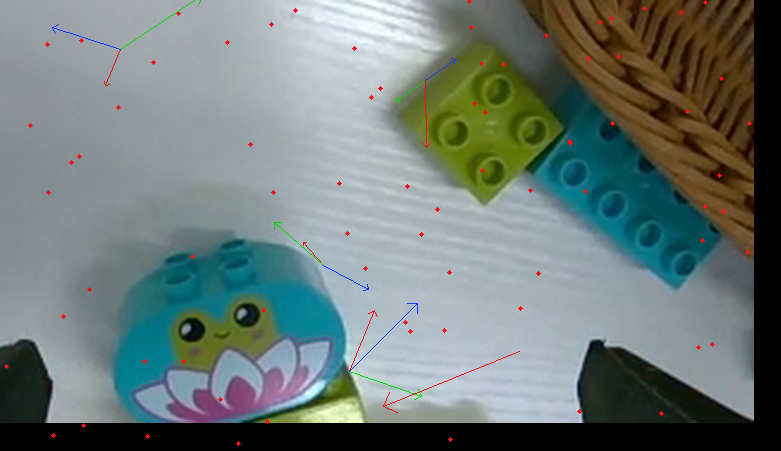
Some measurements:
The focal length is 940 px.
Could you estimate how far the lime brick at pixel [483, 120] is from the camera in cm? Around 25.8 cm
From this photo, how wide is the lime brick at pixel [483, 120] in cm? Around 3.8 cm
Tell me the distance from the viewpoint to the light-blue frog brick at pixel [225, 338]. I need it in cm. Around 25.0 cm
